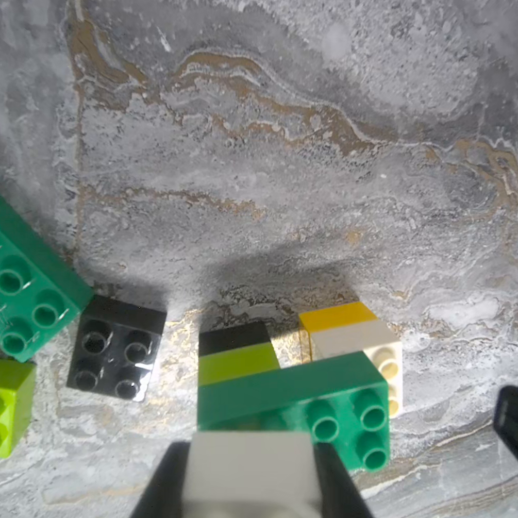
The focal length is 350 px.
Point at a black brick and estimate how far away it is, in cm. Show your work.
Position in the image: (116, 348)
Endpoints: (76, 339), (155, 358)
Apparent span = sqrt((155 - 76)^2 + (358 - 339)^2) = 81 px
True span ≈ 3.1 cm
Distance = focal length * true span / apparent span = 350 * 3.1 / 81 = 13.4 cm
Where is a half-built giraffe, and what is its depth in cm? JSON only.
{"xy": [294, 399], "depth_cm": 11.2}
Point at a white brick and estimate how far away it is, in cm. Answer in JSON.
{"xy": [250, 477], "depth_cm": 7.6}
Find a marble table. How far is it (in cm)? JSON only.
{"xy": [355, 137], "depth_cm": 14.6}
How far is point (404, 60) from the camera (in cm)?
14.0
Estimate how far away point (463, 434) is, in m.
0.203
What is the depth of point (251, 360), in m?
0.134
